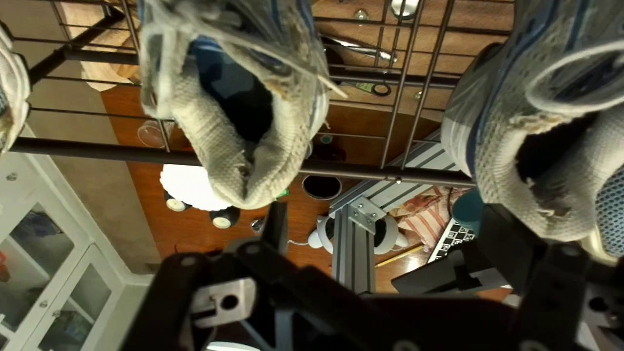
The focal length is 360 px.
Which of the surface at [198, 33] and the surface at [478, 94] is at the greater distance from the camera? The surface at [478, 94].
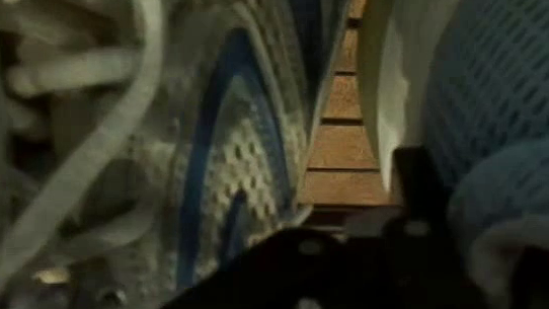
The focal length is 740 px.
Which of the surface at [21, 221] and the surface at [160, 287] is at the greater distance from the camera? The surface at [160, 287].
